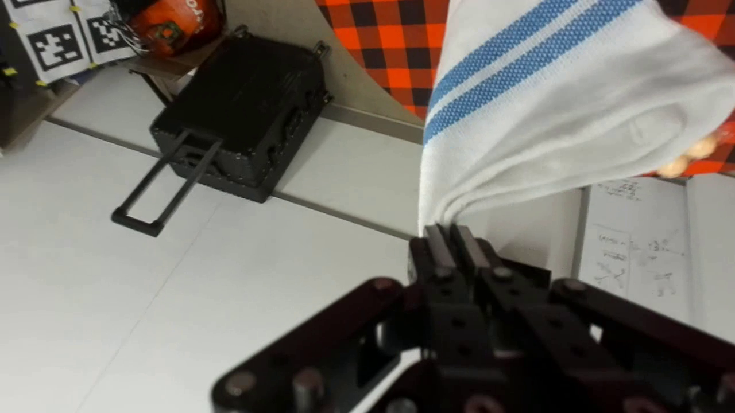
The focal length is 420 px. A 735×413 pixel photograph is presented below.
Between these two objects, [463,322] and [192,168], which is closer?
[463,322]

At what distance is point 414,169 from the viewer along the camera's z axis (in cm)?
166.3

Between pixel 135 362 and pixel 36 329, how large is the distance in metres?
0.394

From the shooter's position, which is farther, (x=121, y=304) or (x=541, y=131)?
(x=121, y=304)

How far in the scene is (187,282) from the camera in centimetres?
150.3

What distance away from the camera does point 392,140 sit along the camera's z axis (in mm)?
1760

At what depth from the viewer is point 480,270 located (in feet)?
0.438

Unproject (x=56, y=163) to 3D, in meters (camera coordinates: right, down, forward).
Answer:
(-1.327, -0.181, 1.801)

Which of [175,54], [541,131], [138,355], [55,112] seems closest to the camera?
[541,131]

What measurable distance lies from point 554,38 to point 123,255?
173.1 centimetres

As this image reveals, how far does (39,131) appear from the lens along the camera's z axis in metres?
1.903

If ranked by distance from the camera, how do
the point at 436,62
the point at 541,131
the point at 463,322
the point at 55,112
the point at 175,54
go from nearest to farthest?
the point at 463,322 → the point at 541,131 → the point at 436,62 → the point at 175,54 → the point at 55,112

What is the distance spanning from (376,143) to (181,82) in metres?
0.880

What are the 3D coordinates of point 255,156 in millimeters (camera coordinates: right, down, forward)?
(-381, -168, 1439)

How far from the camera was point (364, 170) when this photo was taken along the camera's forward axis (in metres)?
1.676

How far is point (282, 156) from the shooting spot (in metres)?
1.629

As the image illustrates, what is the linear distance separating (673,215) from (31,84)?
2.593 m

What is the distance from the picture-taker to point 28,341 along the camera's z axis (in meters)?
1.436

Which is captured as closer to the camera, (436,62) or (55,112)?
(436,62)

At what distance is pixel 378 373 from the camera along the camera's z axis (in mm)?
119

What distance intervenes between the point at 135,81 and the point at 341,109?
102.5cm

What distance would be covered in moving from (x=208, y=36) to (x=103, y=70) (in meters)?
0.737

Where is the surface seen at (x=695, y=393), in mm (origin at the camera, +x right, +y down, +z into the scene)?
(75, 43, 96)
